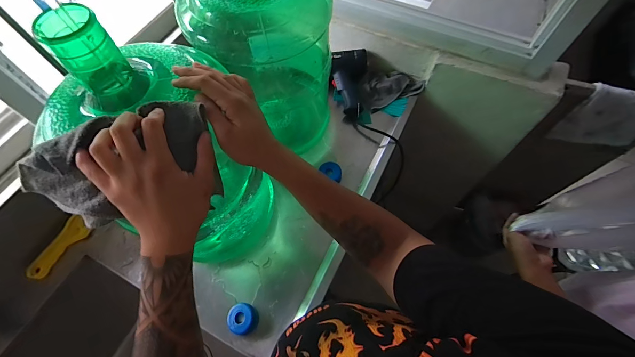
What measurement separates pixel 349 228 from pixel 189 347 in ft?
0.766

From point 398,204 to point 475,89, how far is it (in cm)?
63.4

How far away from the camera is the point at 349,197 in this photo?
408 millimetres

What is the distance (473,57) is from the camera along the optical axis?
0.736 meters

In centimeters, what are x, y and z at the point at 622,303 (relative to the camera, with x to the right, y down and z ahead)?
(52.2, 21.4, 51.4)

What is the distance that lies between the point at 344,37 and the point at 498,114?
44.7 cm

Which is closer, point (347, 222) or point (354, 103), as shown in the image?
point (347, 222)

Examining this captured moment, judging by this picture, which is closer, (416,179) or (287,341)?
(287,341)

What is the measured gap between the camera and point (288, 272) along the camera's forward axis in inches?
24.88

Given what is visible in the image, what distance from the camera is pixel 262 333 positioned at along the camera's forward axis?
0.583 meters

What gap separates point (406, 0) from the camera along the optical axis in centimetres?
135.5

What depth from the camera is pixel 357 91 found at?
2.604 feet

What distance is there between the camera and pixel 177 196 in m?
0.319

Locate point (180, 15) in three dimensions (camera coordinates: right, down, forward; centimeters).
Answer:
(-21.5, -25.7, 47.2)

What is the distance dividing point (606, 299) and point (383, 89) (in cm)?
63.3

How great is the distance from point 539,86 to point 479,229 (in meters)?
0.704

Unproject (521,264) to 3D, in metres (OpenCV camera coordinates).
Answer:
(0.376, 0.158, 0.555)

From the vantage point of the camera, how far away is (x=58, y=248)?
2.115 feet

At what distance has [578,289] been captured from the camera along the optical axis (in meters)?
0.580

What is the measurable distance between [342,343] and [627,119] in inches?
39.46

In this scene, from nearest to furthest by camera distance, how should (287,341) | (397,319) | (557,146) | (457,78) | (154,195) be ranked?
(154,195) → (397,319) → (287,341) → (457,78) → (557,146)

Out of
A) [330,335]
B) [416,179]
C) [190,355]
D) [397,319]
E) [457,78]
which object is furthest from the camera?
[416,179]

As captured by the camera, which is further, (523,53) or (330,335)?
(523,53)
